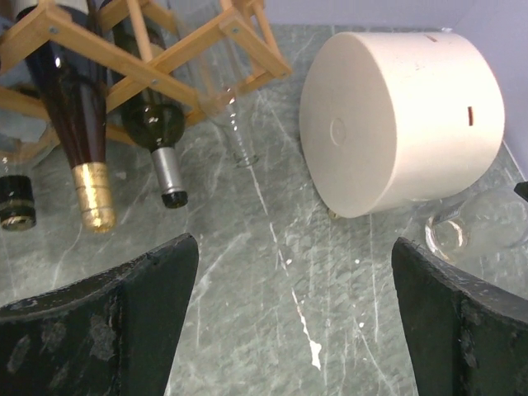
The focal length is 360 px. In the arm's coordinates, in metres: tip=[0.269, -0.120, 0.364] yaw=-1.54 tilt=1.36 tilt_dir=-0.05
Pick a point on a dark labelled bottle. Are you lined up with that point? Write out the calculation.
Dark labelled bottle: pixel (68, 76)
Spot straight below the gripper: (204, 328)
Gap right in the picture ≈ -0.174 m
Gap up in the picture ≈ 0.203 m
Picture right, in the arm's axes = (cos(yaw), sin(yaw)) = (cos(-1.54), sin(-1.54)) = (0.031, -1.000)
Picture up, in the arm's axes = (-sin(yaw), cos(yaw)) = (1.000, 0.031)
Move = gap right × picture right + gap up × picture up = -0.174 × (0.031, -1.000) + 0.203 × (1.000, 0.031) = (0.198, 0.180) m
New position = tip + move = (0.269, -0.120) + (0.198, 0.180) = (0.467, 0.060) m
Length of the move = √(0.198² + 0.180²) = 0.268 m
Lined up (within 0.02 m)? 0.268 ≥ 0.02, so no
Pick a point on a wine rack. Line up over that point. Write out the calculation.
Wine rack: pixel (240, 24)
Spot straight below the gripper: (204, 328)
Gap right in the picture ≈ -0.026 m (measured in the arm's xy plane; from this camera angle, the point appears right of the landing spot)
Gap up in the picture ≈ 0.256 m
Picture right, in the arm's axes = (cos(yaw), sin(yaw)) = (cos(-1.54), sin(-1.54)) = (0.031, -1.000)
Picture up, in the arm's axes = (-sin(yaw), cos(yaw)) = (1.000, 0.031)
Move = gap right × picture right + gap up × picture up = -0.026 × (0.031, -1.000) + 0.256 × (1.000, 0.031) = (0.255, 0.034) m
New position = tip + move = (0.269, -0.120) + (0.255, 0.034) = (0.524, -0.086) m
Length of the move = √(0.255² + 0.034²) = 0.257 m
Already lined up (within 0.02 m)? 0.257 ≥ 0.02, so no
